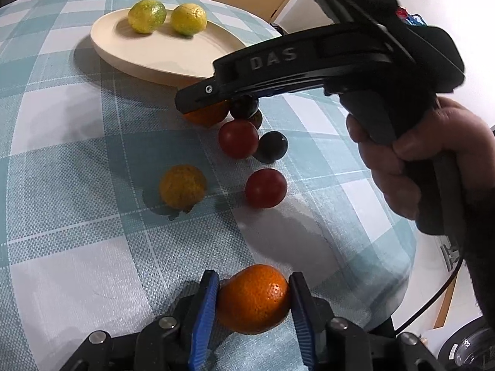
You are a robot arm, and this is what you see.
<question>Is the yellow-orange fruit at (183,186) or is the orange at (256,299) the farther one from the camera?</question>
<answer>The yellow-orange fruit</answer>
